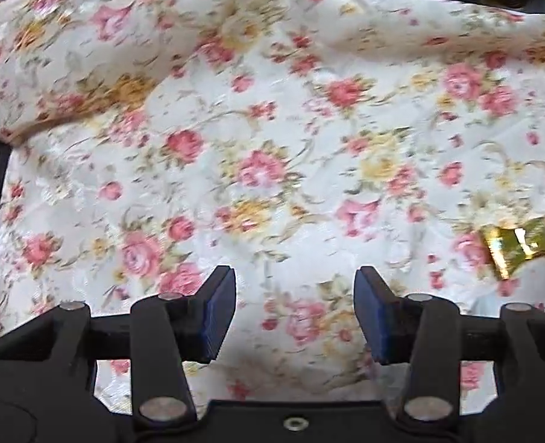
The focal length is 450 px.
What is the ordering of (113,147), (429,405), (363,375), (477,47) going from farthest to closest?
(113,147), (477,47), (363,375), (429,405)

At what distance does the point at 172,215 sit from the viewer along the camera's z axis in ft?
0.899

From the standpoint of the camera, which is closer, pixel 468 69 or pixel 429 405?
pixel 429 405

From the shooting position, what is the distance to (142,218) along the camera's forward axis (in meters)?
0.275

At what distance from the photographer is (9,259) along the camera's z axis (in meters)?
0.273

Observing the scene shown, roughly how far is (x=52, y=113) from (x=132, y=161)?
0.066 m

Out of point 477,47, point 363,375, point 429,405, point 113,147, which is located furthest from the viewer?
point 113,147

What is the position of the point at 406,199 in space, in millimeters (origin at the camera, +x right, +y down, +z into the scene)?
(80, -12, 259)

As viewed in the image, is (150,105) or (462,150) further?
(150,105)

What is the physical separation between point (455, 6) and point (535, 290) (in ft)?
0.594

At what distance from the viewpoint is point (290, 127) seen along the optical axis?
0.280 meters

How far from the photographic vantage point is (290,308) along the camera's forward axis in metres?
0.252

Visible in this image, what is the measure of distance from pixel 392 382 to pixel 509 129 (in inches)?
6.93

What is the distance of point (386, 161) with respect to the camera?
0.873ft

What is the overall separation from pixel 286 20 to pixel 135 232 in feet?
0.539

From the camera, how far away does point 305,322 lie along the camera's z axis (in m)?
0.249

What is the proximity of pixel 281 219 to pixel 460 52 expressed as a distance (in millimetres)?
164

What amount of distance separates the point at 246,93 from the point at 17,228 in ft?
0.614

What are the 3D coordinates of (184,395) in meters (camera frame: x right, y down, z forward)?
(-0.014, 0.028, 0.068)

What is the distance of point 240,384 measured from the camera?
24.4cm

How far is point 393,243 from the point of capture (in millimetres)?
253

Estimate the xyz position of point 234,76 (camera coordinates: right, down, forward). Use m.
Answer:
(-0.026, -0.097, 0.290)

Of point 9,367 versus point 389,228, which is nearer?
point 9,367
